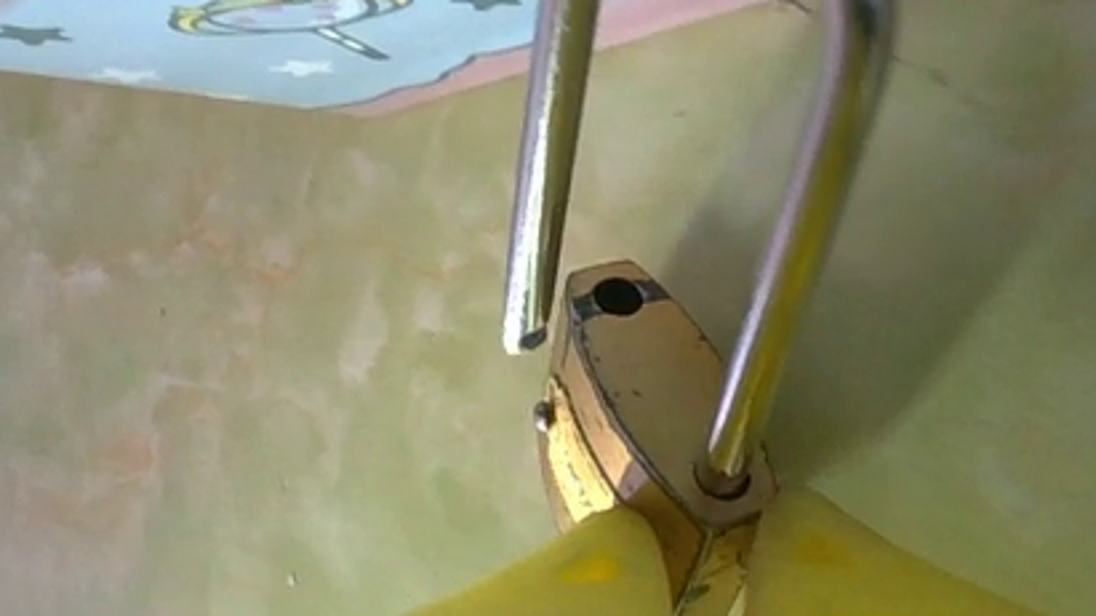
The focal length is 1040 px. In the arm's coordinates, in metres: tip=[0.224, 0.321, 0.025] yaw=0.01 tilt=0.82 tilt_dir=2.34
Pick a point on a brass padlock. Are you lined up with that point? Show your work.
Brass padlock: at (641, 420)
Spot straight below the gripper: (794, 529)
Gap right in the image ~ -0.005 m
Gap up in the image ~ 0.012 m
Image right, in the arm's axes = (cos(yaw), sin(yaw)) = (cos(0.01), sin(0.01)) = (1.000, 0.010)
Image up, in the arm's axes = (-sin(yaw), cos(yaw)) = (-0.010, 1.000)
Move = gap right * image right + gap up * image up = -0.005 * (1.000, 0.010) + 0.012 * (-0.010, 1.000) = (-0.005, 0.012) m
Target = tip + move = (0.224, 0.321) + (-0.005, 0.012) = (0.219, 0.333) m
Length of the move = sqrt((-0.005)**2 + 0.012**2) = 0.013 m
Lined up (within 0.02 m)? 0.013 < 0.02, so yes
